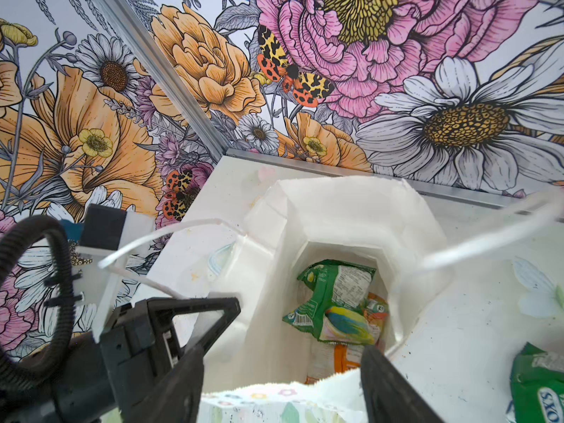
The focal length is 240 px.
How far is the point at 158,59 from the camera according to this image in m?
0.583

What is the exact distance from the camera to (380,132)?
0.455 metres

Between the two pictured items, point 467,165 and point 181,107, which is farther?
point 181,107

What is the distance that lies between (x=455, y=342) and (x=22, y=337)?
32.63 inches

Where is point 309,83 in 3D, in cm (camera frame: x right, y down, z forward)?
(5.0, -21.8, 44.7)

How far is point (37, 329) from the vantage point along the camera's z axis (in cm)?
50.8

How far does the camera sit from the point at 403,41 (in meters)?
0.322

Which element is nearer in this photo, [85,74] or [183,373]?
[183,373]

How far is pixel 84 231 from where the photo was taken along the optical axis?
172 millimetres

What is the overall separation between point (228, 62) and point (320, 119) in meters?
0.220

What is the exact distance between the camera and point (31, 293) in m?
0.489

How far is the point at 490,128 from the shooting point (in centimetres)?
35.2

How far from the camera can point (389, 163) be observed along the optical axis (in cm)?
51.0

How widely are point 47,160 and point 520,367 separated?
832 mm

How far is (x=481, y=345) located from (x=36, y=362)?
1.612ft

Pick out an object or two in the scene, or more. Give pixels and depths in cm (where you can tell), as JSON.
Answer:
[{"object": "orange packet", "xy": [343, 360]}, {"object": "round green packet", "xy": [554, 397], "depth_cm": 24.0}]

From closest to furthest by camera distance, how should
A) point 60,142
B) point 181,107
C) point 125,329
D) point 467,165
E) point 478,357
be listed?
point 125,329 → point 478,357 → point 467,165 → point 60,142 → point 181,107

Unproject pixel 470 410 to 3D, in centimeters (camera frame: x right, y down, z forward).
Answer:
(25.2, 24.9, 30.2)
